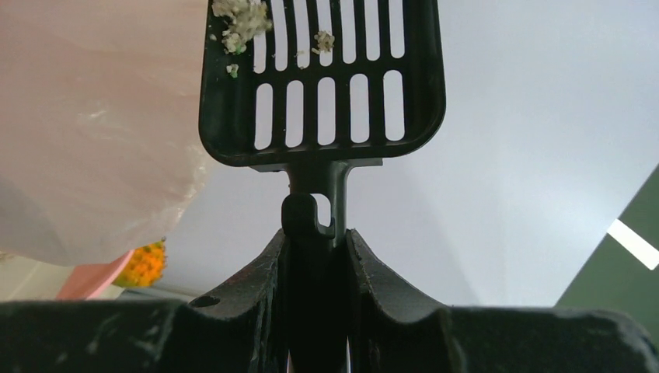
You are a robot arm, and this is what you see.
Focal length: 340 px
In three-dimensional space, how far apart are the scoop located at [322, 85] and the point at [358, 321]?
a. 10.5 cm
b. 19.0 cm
a

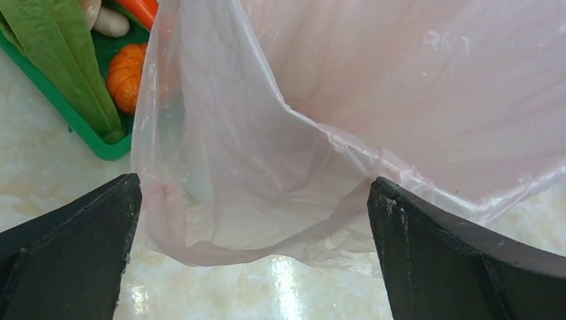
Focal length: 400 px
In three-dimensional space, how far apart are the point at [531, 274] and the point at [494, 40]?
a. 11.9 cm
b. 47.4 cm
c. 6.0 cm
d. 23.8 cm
d

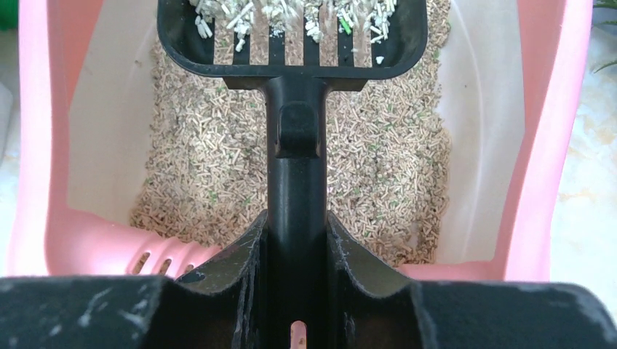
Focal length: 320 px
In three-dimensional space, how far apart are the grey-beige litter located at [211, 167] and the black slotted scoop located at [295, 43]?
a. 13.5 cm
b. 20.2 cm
a

